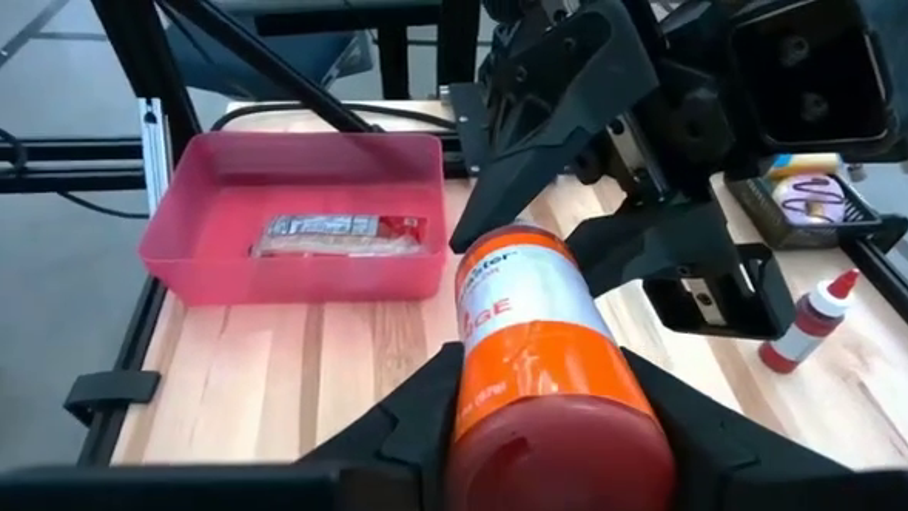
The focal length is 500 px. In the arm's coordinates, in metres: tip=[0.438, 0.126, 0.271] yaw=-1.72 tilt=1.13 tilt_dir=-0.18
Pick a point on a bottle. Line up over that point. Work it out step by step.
Bottle: at (535, 355)
Going straight down, the gripper lands at: (539, 365)
Gap right in the picture ≈ -0.005 m
Gap up in the picture ≈ -0.017 m
Picture right, in the arm's axes = (cos(yaw), sin(yaw)) = (cos(-1.72), sin(-1.72)) = (-0.149, -0.989)
Picture up, in the arm's axes = (-sin(yaw), cos(yaw)) = (0.989, -0.149)
Move = gap right × picture right + gap up × picture up = -0.005 × (-0.149, -0.989) + (-0.017) × (0.989, -0.149) = (-0.016, 0.007) m
Target = tip + move = (0.438, 0.126) + (-0.016, 0.007) = (0.422, 0.133) m
Length of the move = √((-0.016)² + 0.007²) = 0.017 m
Lined up before moving (within 0.02 m)? 0.017 < 0.02, so yes
